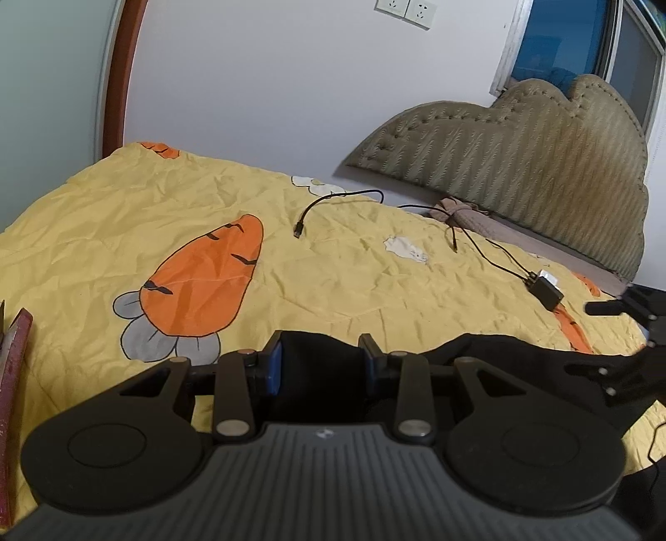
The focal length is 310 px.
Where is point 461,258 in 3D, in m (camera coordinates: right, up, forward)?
(0.225, 0.004, 0.476)

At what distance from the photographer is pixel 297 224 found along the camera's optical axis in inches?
15.64

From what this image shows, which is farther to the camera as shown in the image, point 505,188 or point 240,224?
point 505,188

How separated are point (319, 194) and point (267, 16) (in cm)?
61.9

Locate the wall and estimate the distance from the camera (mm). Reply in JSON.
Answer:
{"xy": [270, 83], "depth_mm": 763}

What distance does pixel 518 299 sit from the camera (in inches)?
16.43

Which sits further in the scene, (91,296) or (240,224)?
(240,224)

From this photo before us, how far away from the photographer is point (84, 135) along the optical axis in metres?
0.63

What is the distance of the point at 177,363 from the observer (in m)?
0.09

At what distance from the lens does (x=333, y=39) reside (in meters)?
0.70

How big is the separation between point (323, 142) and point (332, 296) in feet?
2.26

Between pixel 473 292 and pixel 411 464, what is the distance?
39.2 centimetres

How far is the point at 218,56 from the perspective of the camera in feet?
2.31

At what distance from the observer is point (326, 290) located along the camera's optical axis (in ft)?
1.00

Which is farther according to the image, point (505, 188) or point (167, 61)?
point (505, 188)

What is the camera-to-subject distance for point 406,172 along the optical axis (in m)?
0.88

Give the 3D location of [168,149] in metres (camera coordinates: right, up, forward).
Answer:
(-0.300, 0.211, 0.491)

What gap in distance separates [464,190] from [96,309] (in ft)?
3.27
